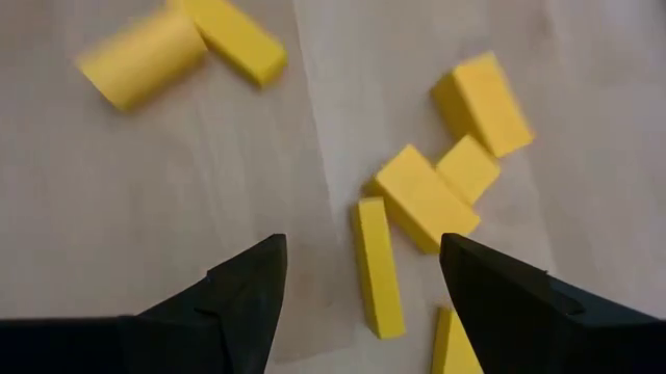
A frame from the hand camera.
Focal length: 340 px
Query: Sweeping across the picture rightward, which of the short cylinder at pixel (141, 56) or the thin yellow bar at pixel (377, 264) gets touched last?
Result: the thin yellow bar
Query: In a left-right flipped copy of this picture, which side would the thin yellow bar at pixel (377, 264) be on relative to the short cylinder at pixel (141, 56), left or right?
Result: left
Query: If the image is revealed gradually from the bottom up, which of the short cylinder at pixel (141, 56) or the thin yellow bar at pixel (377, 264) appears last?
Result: the short cylinder
